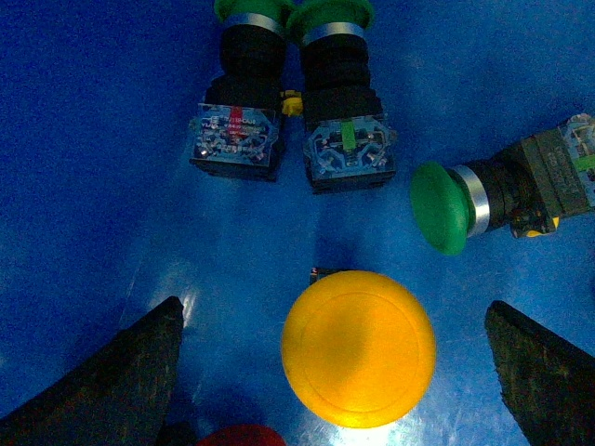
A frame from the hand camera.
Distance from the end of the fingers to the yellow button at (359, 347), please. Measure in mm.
17mm.
